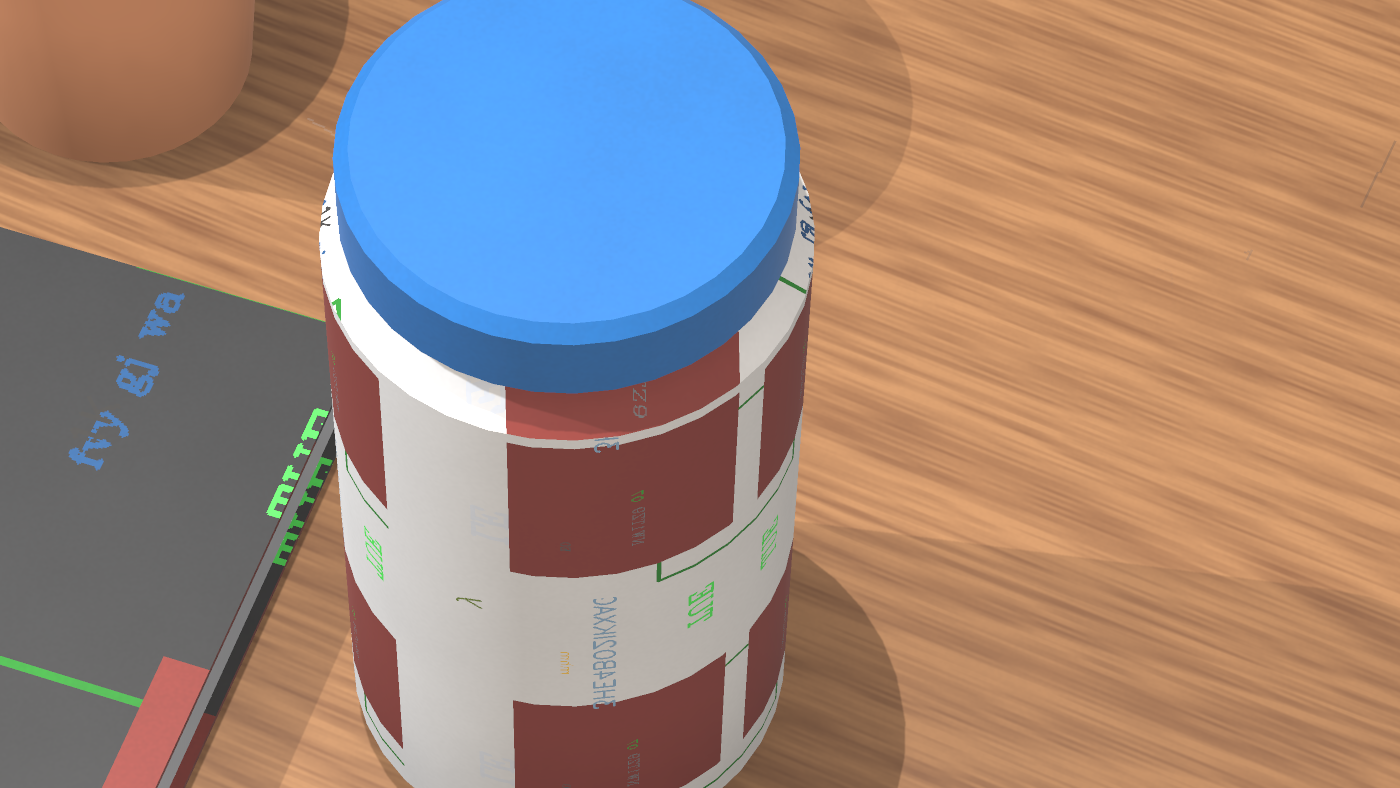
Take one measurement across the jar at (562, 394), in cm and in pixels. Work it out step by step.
True span ~ 6.4 cm
Endpoints: (332, 394), (803, 394)
Apparent span = 803 - 332 = 471 px
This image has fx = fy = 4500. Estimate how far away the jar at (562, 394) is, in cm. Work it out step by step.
Depth = focal length * true span / apparent span = 4500 * 6.4 / 471 = 61.1 cm
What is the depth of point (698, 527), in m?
0.61
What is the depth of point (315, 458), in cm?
71.9
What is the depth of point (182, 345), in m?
0.72
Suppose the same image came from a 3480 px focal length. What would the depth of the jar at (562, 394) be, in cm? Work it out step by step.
Depth = focal length * true span / apparent span = 3480 * 6.4 / 471 = 47.3 cm
